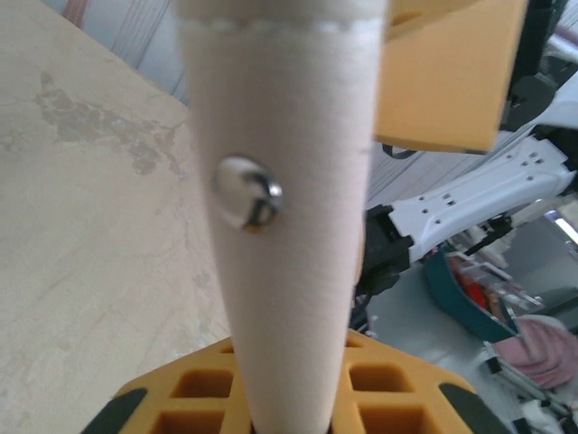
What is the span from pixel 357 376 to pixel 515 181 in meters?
0.41

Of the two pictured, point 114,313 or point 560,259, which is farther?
point 560,259

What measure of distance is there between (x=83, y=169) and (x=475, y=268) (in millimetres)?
700

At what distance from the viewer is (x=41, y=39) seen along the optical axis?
0.46 metres

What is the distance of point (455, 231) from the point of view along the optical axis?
1.330 feet

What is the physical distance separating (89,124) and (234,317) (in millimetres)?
449

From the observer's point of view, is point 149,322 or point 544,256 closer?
point 149,322

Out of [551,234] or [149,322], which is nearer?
[149,322]

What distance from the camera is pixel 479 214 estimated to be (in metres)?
0.40

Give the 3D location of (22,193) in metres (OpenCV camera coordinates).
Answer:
(-0.232, -0.018, 0.307)

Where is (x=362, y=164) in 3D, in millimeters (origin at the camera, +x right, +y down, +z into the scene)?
(10, -6, 44)

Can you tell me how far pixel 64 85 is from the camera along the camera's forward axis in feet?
1.41

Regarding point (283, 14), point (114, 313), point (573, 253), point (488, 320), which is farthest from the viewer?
point (573, 253)

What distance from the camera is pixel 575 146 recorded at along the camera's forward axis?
38.0cm

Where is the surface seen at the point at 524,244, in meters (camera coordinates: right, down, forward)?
(1.437, 0.179, 2.096)

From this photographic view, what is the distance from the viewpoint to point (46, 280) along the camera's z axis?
0.905ft

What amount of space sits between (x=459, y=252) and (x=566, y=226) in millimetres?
1749

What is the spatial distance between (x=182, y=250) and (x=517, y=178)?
0.38 metres

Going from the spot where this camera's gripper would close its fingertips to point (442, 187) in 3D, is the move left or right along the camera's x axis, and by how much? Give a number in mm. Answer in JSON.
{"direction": "right", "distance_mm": 186}

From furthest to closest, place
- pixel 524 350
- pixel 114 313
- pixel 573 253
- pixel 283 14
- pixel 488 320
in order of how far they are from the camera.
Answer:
pixel 573 253, pixel 524 350, pixel 488 320, pixel 114 313, pixel 283 14

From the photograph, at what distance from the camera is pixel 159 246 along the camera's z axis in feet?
1.22

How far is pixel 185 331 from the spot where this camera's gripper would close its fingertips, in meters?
0.26

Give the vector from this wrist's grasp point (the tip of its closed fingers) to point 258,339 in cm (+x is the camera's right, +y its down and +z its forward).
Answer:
(-0.4, -1.7, -4.5)

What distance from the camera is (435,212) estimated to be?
40.2 cm

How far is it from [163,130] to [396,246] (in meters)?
0.36

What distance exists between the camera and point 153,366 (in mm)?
288

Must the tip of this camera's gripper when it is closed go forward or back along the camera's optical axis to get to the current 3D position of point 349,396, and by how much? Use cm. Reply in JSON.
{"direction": "back", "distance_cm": 3.5}
